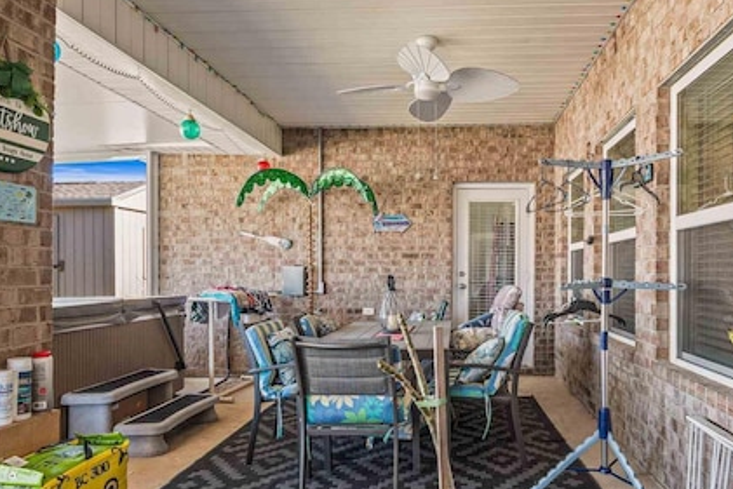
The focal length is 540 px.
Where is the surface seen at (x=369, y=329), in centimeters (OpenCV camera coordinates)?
(5, 70, 440)

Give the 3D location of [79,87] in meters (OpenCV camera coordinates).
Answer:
(-2.40, -1.31, 4.94)

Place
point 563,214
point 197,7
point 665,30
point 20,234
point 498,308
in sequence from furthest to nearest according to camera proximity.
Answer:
point 563,214 > point 498,308 > point 197,7 > point 665,30 > point 20,234

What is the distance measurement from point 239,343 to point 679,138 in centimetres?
503

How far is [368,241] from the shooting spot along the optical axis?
634cm

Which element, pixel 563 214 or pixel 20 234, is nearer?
pixel 20 234

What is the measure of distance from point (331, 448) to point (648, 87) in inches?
117

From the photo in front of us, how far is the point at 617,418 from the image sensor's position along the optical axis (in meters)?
3.50

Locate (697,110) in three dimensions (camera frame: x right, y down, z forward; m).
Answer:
(1.74, -0.71, 2.69)

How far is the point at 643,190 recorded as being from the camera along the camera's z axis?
3.05 m

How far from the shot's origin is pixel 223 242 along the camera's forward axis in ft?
21.8

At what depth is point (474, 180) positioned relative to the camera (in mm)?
6202

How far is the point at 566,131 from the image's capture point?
5.43 m

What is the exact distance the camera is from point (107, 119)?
582cm

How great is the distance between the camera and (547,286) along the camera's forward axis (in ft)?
19.7

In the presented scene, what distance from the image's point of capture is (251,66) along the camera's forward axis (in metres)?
4.76

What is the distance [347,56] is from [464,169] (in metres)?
2.32

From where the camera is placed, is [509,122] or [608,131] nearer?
[608,131]

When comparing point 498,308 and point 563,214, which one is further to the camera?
point 563,214

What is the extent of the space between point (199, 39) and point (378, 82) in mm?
1504

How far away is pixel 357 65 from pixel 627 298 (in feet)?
9.25

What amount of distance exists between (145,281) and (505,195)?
14.9ft

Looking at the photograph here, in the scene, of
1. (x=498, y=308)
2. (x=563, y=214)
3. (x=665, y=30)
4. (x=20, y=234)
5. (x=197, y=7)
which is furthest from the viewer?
(x=563, y=214)
